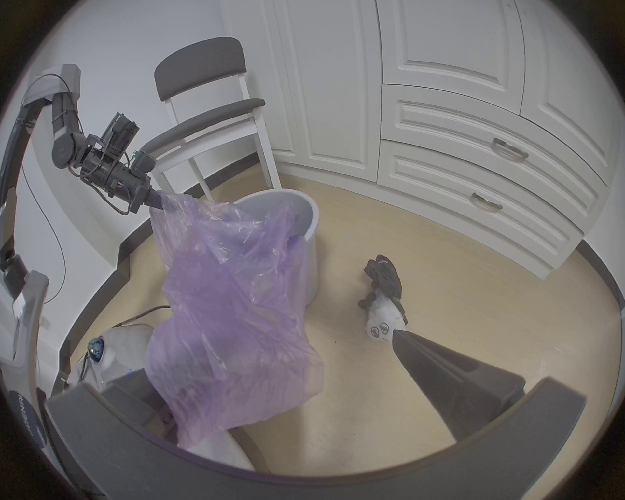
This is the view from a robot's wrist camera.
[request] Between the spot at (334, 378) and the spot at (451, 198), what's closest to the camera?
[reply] The spot at (334, 378)
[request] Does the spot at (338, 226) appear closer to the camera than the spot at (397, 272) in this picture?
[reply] No
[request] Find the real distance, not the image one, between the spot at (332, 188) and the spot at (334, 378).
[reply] 758 mm
